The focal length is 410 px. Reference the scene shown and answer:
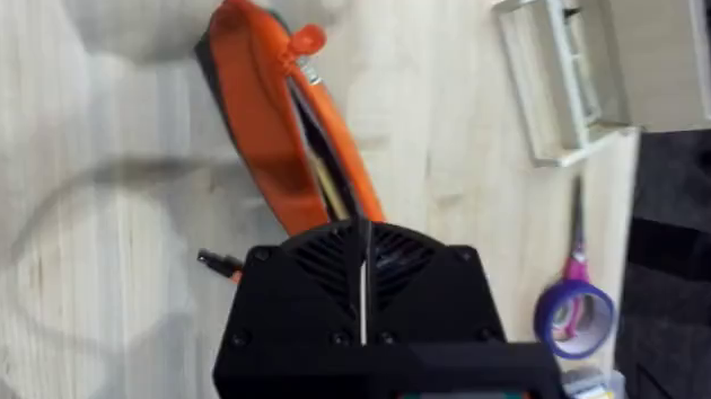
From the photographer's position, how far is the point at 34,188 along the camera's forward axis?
307mm

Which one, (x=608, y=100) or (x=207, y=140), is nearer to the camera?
(x=207, y=140)

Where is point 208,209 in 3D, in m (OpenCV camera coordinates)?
(-0.126, 0.008, 0.354)

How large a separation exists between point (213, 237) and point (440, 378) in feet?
0.969

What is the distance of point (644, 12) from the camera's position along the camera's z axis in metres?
0.404

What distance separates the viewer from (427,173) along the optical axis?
0.429m

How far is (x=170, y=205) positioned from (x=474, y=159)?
0.306m

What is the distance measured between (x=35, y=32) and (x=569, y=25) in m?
0.503

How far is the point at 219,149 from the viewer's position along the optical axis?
1.151 ft

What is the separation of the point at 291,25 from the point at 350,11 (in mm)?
58

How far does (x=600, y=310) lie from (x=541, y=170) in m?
0.199

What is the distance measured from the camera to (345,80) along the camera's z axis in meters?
0.383

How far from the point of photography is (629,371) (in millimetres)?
1864

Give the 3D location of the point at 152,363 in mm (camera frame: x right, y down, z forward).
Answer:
(-174, 141, 358)

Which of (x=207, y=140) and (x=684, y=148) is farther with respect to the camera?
(x=684, y=148)

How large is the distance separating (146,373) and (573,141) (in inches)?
18.93

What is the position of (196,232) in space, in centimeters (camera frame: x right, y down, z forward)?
(-13.5, 2.8, 35.4)

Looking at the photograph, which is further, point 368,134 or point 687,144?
point 687,144

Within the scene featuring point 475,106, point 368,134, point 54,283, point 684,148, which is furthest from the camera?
point 684,148

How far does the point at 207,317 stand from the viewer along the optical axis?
0.368m

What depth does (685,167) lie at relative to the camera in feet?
5.929

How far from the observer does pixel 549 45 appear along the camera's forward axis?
42.7 cm

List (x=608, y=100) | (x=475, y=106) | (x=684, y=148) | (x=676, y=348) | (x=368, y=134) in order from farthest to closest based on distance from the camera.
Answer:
(x=676, y=348)
(x=684, y=148)
(x=608, y=100)
(x=475, y=106)
(x=368, y=134)
